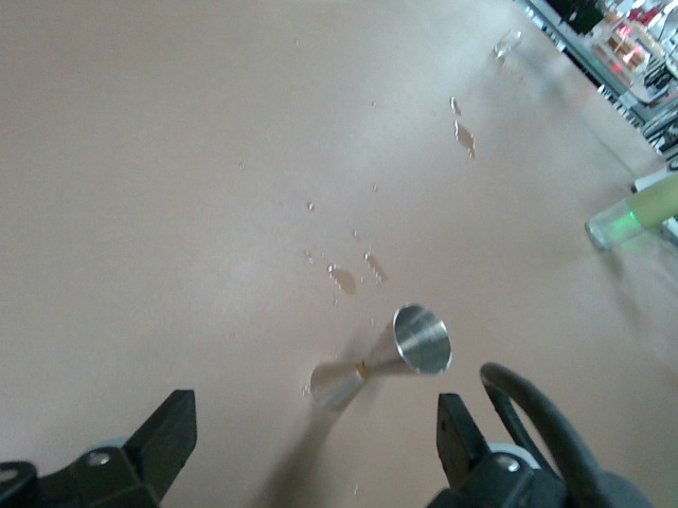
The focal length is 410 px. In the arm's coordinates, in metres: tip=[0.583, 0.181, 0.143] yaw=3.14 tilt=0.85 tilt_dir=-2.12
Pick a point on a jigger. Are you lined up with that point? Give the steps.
Jigger: pixel (413, 346)
Spot straight below the gripper: (214, 465)
Gap right in the image ≈ 0.102 m
Gap up in the image ≈ 0.069 m
Image right, in the arm's axes = (cos(yaw), sin(yaw)) = (cos(3.14), sin(3.14)) = (-1.000, 0.002)
Image up, in the arm's axes = (-sin(yaw), cos(yaw)) = (-0.002, -1.000)
Move = gap right × image right + gap up × image up = 0.102 × (-1.000, 0.002) + 0.069 × (-0.002, -1.000) = (-0.102, -0.069) m
Goal = tip + move = (0.583, 0.181) + (-0.102, -0.069) = (0.481, 0.112) m
Distance to move = √((-0.102)² + (-0.069)²) = 0.123 m
Lined up (within 0.02 m)? 0.123 ≥ 0.02, so no
